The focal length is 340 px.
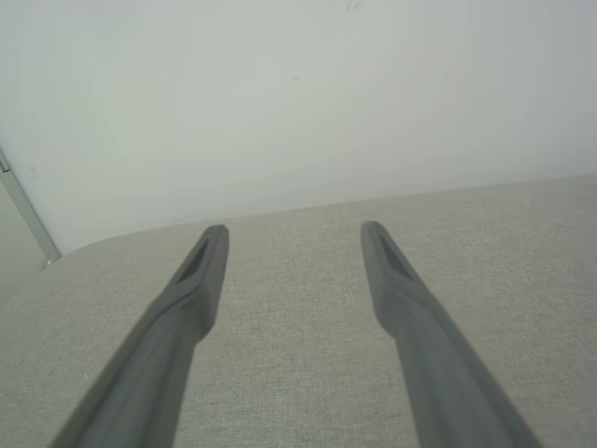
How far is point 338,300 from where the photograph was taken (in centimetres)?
28.7

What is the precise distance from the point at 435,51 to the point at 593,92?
0.29 meters

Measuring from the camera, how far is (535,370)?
205 mm

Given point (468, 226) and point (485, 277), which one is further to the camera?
point (468, 226)

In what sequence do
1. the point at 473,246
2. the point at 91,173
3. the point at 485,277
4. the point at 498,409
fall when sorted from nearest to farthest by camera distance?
the point at 498,409 < the point at 485,277 < the point at 473,246 < the point at 91,173

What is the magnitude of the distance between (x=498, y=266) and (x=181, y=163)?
54.4 centimetres

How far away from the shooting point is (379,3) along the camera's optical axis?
0.49 m

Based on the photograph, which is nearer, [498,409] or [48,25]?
[498,409]

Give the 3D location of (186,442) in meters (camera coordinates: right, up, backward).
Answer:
(-0.068, -0.133, -0.208)

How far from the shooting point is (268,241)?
396mm

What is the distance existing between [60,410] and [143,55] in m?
0.51

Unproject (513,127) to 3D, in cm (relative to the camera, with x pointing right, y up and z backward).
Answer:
(38.0, 16.9, -56.4)

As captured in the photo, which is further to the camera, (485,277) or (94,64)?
(94,64)

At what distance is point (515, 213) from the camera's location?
14.27 inches

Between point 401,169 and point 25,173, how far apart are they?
728 mm

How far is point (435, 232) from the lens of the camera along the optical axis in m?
0.35

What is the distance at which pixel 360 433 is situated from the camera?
7.72 inches

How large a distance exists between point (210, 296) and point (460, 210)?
370 mm

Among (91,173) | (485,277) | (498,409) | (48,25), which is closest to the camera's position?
(498,409)

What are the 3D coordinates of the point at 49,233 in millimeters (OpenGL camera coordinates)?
(-536, -21, -733)

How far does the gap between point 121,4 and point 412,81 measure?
1.556ft

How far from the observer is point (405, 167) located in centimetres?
61.0

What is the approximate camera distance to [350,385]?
22.1 cm
